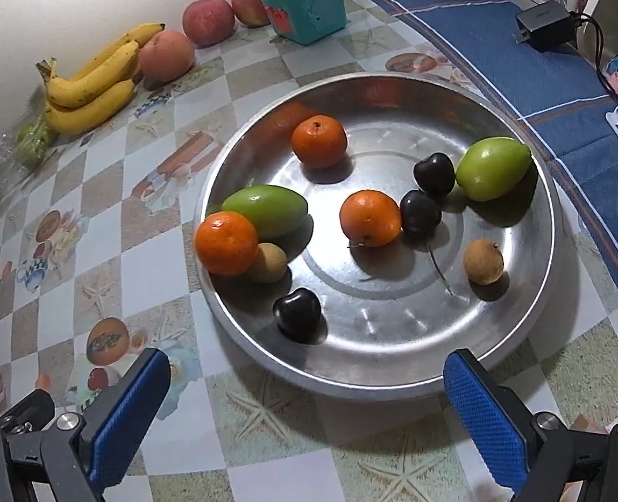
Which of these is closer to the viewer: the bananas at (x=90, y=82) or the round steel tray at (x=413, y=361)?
round steel tray
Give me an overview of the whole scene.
A round, shiny metal tray holding orange, green, dark and tan fruits sits on a patterned covering, with two blue-padded gripper fingers in front of it. Bananas, reddish fruits and a teal container are behind it to the left. Blue fabric and a black adapter with a cable are at the upper right.
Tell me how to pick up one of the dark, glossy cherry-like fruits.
Grip it lightly around its sides and lift slowly, since it looks smooth and could slip or bruise if squeezed hard.
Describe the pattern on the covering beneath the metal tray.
It has a checkered pattern of pale and brownish or greenish squares, decorated with starfish and shell designs.
